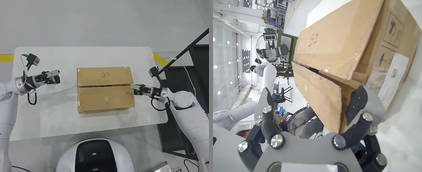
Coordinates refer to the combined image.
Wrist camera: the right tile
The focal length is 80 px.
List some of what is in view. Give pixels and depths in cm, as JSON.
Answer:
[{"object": "box", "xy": [336, 47], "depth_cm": 13.4}]

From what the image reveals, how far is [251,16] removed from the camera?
4.312 metres

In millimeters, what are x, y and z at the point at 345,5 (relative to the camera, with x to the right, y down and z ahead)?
(47, -132, 128)

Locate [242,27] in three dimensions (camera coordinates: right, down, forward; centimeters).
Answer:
(-490.4, -384.4, 474.1)

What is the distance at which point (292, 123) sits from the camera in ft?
3.670

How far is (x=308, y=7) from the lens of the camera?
93.00 inches

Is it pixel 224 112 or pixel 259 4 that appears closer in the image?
pixel 224 112

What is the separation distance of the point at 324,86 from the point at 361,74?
0.221 ft

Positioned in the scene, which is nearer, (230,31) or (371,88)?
(371,88)

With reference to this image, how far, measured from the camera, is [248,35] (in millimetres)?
4997

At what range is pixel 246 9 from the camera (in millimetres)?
4086

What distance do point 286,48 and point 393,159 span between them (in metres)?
0.565

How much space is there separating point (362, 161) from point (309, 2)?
3464 millimetres

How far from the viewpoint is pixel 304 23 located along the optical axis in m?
2.588

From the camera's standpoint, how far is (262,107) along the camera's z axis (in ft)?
0.276

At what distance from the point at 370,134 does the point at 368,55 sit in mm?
92

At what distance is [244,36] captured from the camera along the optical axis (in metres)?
5.016

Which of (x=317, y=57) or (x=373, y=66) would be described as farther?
(x=317, y=57)
